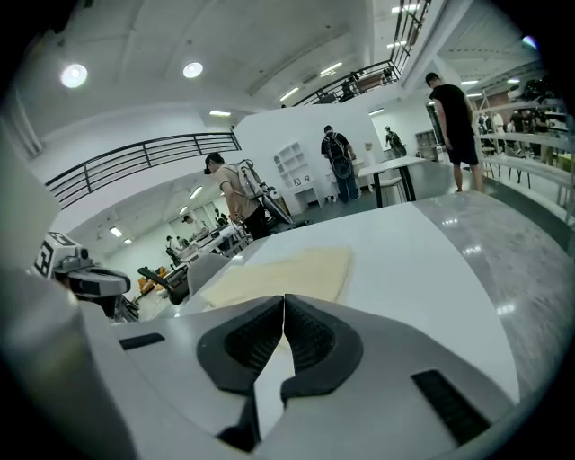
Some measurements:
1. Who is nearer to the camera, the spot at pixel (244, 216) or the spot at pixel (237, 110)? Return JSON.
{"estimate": "spot at pixel (244, 216)"}
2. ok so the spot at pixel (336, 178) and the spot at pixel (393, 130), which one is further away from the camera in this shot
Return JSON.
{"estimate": "spot at pixel (393, 130)"}
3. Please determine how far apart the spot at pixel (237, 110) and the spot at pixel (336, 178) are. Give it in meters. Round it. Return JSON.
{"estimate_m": 5.5}
